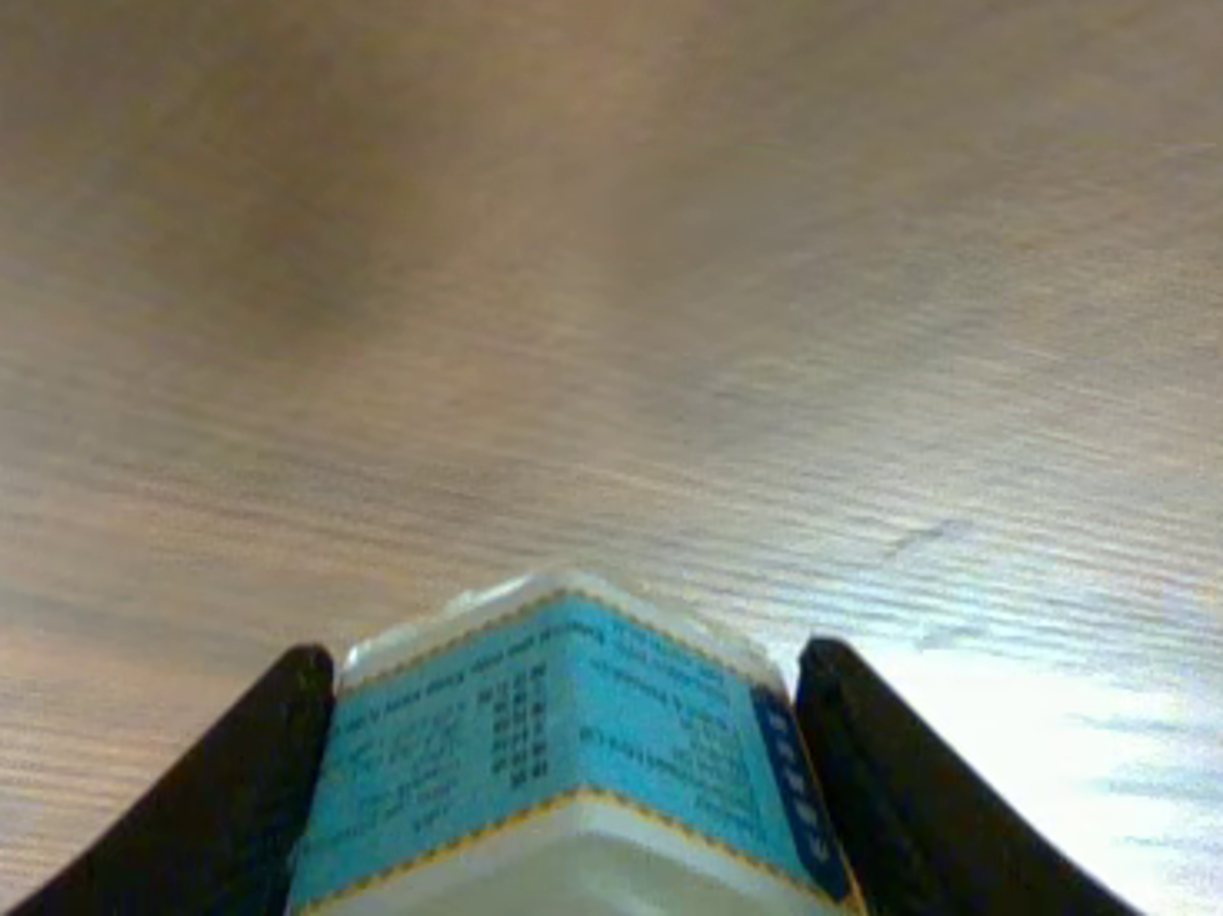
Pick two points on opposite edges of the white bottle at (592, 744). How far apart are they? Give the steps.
Physical size ≈ 3.7 cm
Opposite edges: (328, 744), (801, 744)
Size in pixels = 801 - 328 = 473 px
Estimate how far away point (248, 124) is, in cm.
12.8
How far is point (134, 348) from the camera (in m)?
0.13
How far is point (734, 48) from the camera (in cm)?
13.6
